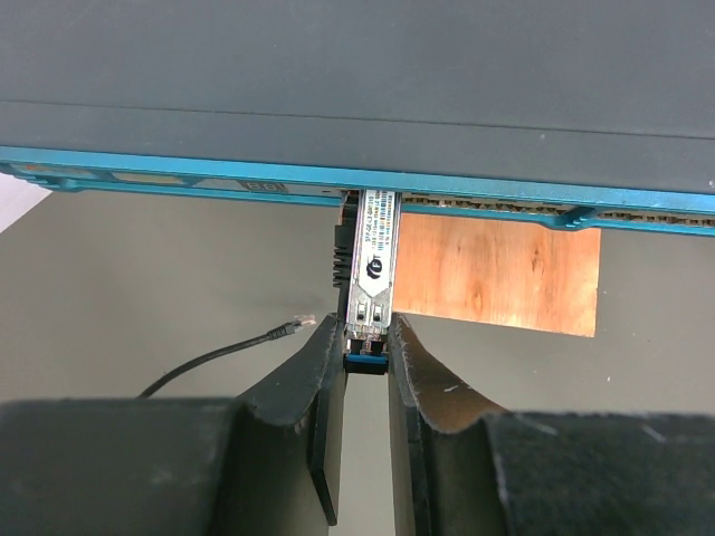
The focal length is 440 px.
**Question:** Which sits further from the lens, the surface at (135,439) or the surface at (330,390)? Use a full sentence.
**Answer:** Measured from the camera, the farther of the surface at (330,390) and the surface at (135,439) is the surface at (330,390).

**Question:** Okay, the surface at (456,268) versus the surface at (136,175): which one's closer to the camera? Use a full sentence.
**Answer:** Of the two, the surface at (456,268) and the surface at (136,175), the one nearest the camera is the surface at (136,175).

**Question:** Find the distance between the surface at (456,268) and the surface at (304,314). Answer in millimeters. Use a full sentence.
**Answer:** The distance of the surface at (456,268) from the surface at (304,314) is about 152 millimeters.

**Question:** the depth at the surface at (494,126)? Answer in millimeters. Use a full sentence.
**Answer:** From the viewpoint of this photo, the surface at (494,126) is 128 millimeters away.

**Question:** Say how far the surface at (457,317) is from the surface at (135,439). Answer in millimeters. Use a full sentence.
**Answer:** A string stretched from the surface at (457,317) to the surface at (135,439) would measure 389 millimeters.

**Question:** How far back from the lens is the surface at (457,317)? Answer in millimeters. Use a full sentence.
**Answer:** In this image, the depth of the surface at (457,317) is roughly 406 millimeters.

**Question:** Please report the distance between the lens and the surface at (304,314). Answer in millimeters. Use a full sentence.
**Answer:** The surface at (304,314) has a depth from the camera of 426 millimeters.

